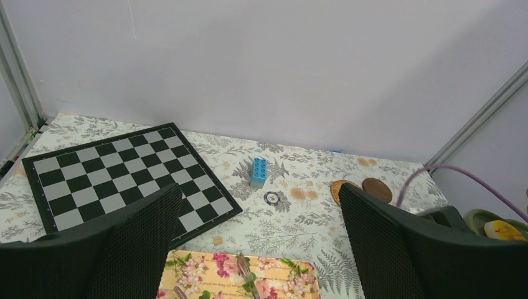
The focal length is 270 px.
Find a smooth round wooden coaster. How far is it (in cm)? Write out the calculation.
Position in the image: (375, 187)
Edges: (364, 180), (392, 197)
Size in the image = √((392 − 364)² + (197 − 180)²) = 33 px
Physical size ≈ 8.8 cm
Distance = focal length × physical size ÷ size in the image = 270 × 8.8 ÷ 33 = 72.0 cm
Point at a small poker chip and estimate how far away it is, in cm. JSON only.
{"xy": [272, 199], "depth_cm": 63.9}
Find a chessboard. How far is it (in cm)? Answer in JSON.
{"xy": [90, 177], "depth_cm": 52.7}
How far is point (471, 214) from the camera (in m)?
0.567
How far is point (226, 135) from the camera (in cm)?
75.8
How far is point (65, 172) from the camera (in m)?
0.521
